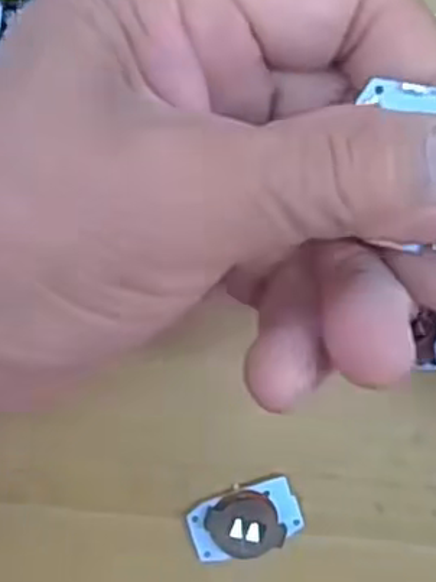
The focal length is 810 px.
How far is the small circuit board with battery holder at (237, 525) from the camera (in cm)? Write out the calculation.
Endpoints: (191, 542), (300, 503)
Physical size ≈ 3.1 cm
Size in pixels = √((300 − 191)² + (542 − 503)²) = 116 px
Distance from the camera = focal length × physical size / size in pixels = 810 × 3.1 / 116 = 21.6 cm
